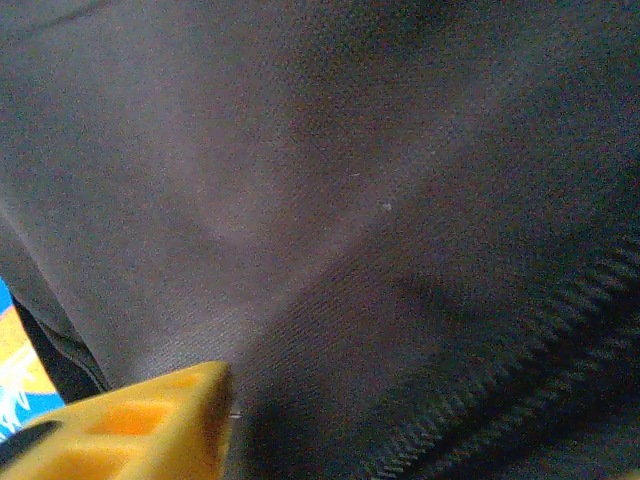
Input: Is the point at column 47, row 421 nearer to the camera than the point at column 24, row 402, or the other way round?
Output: point at column 47, row 421
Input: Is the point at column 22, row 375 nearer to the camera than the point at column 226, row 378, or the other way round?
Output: point at column 226, row 378
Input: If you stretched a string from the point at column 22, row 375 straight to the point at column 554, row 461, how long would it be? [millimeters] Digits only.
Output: 769
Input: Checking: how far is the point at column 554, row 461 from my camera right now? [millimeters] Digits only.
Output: 60
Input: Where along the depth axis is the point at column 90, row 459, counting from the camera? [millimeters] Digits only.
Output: 60
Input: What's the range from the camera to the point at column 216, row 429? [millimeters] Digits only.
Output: 79
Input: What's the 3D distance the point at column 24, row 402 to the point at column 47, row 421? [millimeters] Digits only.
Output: 714
